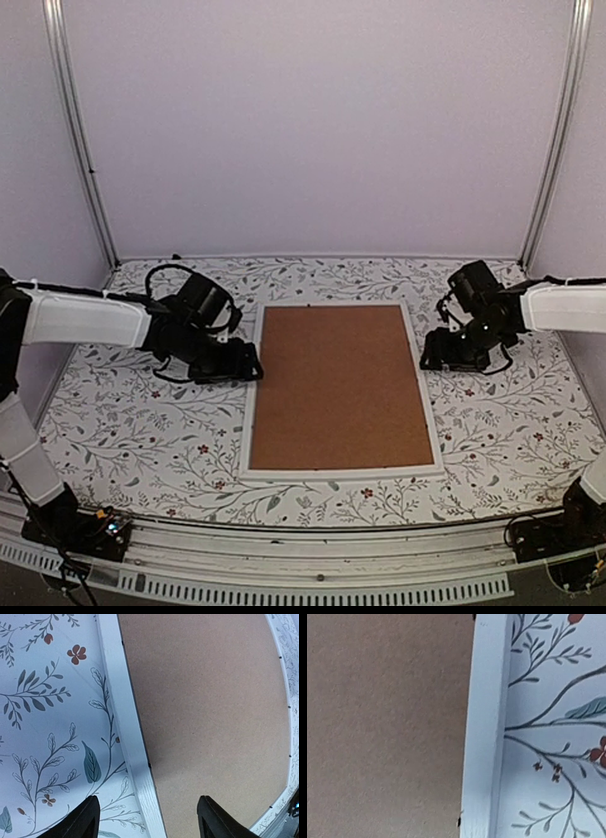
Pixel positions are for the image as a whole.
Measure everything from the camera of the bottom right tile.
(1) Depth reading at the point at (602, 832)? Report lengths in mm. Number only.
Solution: 121
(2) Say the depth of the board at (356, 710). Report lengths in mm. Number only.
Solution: 158
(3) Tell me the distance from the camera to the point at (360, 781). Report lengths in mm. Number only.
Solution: 161
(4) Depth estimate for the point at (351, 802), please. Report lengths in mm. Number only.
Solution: 165
